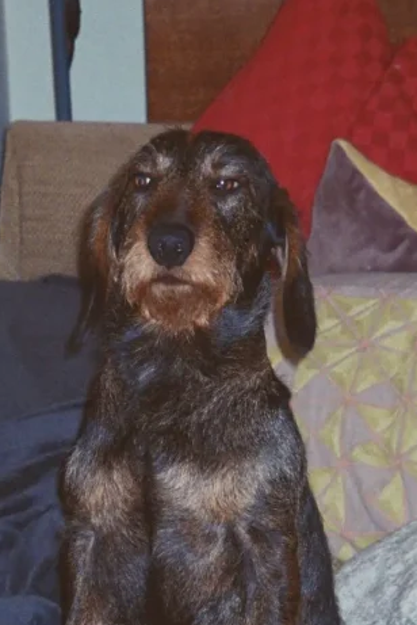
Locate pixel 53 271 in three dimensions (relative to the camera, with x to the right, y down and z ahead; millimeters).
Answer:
(-346, -90, 3088)

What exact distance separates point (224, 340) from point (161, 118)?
76.0 inches

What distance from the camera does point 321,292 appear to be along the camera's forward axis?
7.67 ft

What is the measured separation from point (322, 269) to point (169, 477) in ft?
2.91

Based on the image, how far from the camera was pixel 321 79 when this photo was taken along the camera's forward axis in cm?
277

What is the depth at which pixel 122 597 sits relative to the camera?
5.75 feet

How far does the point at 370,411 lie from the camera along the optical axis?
2.21 m

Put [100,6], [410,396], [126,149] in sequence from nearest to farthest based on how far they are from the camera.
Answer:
[410,396] → [126,149] → [100,6]

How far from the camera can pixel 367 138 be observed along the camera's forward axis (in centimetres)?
265

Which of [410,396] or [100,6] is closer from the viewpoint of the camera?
[410,396]

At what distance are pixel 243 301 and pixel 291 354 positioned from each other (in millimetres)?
453

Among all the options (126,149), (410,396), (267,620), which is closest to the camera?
(267,620)

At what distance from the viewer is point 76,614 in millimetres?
1725

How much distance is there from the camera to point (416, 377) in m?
2.20

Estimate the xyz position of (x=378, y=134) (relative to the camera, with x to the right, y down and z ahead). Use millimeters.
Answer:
(320, -333, 2645)

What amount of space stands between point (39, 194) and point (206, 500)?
1.54m

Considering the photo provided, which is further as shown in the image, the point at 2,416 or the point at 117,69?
the point at 117,69

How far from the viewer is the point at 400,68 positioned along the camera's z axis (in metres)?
2.71

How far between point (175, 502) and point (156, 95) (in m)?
2.06

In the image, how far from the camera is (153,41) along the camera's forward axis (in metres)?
3.53

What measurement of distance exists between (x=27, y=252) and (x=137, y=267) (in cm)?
147

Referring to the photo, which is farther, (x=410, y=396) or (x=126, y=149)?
(x=126, y=149)

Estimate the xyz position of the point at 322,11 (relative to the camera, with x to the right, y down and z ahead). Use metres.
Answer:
(0.23, -0.60, 2.83)
